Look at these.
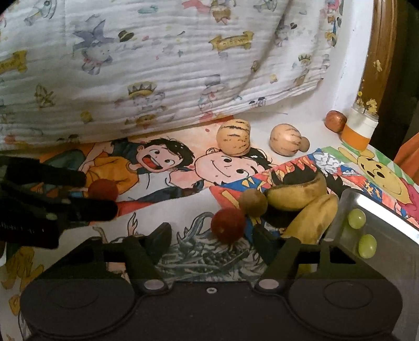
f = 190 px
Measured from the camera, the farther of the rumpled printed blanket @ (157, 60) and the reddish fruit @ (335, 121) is the reddish fruit.
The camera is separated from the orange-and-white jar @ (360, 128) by 13.7in.
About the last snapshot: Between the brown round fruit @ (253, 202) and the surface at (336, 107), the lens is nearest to the brown round fruit @ (253, 202).
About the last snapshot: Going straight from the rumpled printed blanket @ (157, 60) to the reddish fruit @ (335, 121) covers 18.0in.
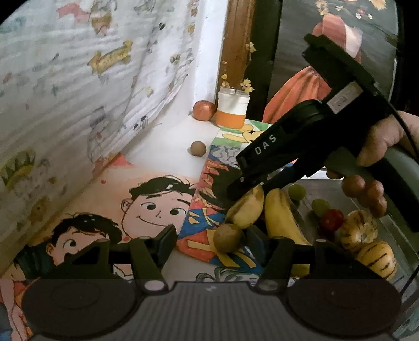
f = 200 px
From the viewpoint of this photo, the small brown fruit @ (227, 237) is 6.3in away.
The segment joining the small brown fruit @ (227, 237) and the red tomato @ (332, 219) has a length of 5.4in.
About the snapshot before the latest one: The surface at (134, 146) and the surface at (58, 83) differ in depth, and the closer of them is the surface at (58, 83).
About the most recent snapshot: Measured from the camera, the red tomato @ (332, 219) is 7.8in away.
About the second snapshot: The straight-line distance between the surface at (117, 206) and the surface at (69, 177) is 2.6in.
